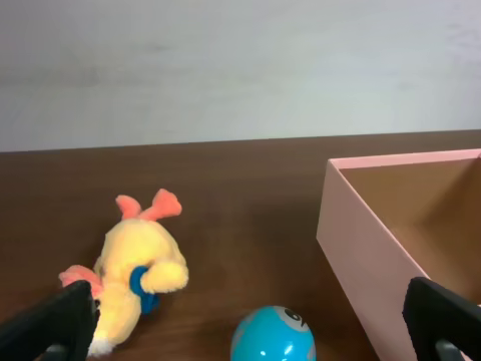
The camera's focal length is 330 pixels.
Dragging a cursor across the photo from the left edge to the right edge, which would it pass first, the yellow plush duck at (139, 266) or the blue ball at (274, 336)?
the yellow plush duck

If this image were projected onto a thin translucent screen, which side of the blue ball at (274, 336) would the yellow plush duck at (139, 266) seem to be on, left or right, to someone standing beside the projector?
left

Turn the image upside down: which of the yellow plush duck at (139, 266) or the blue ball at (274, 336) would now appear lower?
the yellow plush duck

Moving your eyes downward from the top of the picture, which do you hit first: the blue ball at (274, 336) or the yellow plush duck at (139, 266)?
the yellow plush duck

